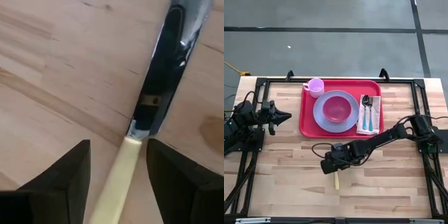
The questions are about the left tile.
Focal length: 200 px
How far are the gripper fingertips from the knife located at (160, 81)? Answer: 4.2 centimeters
